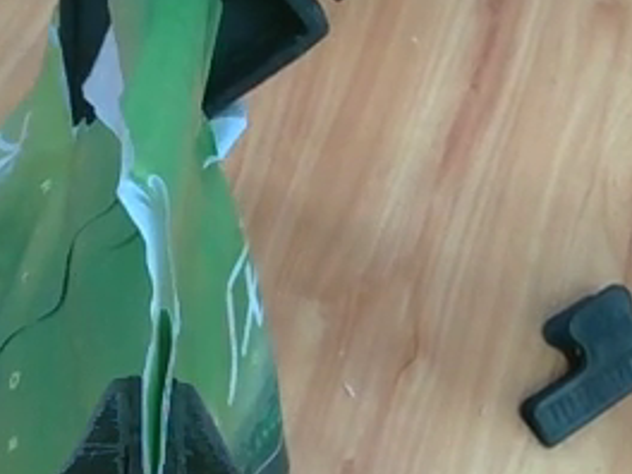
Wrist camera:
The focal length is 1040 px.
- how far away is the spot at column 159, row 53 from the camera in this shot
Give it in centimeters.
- Approximately 15.6 cm.
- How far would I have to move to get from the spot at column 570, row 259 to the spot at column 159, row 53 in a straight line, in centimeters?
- Approximately 36.5 cm.
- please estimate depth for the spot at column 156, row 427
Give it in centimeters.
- Approximately 11.9 cm.
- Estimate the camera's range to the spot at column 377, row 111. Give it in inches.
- Approximately 20.1 in.
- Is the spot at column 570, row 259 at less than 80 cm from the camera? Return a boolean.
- True
